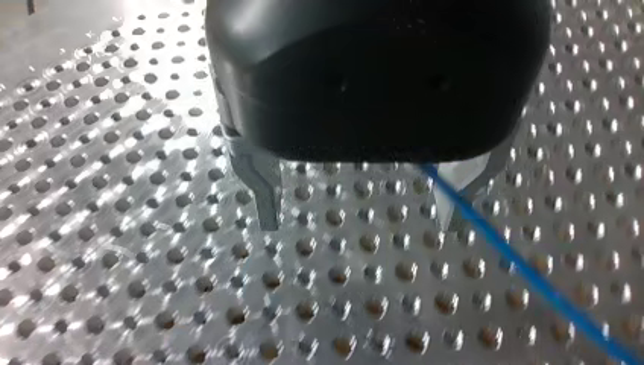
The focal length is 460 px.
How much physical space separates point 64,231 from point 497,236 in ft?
0.641

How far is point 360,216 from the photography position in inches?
8.32

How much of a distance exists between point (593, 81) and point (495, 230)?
0.373 feet

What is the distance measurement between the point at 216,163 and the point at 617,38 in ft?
0.783

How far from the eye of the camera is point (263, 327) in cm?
18.5

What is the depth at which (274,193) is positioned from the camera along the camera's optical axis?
0.507ft

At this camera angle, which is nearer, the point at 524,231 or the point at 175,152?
the point at 524,231

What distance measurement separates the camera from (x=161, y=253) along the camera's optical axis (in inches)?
8.06

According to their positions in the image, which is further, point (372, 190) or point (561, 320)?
point (372, 190)

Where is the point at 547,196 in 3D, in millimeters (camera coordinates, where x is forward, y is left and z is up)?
(213, -101, 0)

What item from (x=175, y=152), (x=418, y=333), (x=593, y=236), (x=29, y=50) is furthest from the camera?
(x=29, y=50)

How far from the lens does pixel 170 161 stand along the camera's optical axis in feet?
0.763

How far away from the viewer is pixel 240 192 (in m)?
0.221

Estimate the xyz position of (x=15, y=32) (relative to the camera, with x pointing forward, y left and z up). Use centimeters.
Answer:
(29.4, 19.9, 10.5)

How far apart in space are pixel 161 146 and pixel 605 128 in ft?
0.738

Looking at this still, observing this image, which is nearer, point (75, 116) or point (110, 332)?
point (110, 332)

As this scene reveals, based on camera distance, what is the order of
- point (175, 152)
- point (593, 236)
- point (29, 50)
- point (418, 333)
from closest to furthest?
point (418, 333), point (593, 236), point (175, 152), point (29, 50)

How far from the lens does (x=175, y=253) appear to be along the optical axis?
204 mm

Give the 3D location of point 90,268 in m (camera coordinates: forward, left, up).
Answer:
(0.202, 0.103, -0.031)

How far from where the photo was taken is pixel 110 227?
21.3 cm

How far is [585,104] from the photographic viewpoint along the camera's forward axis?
0.242 metres

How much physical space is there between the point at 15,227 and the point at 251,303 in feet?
0.393

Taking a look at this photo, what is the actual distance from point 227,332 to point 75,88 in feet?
0.572
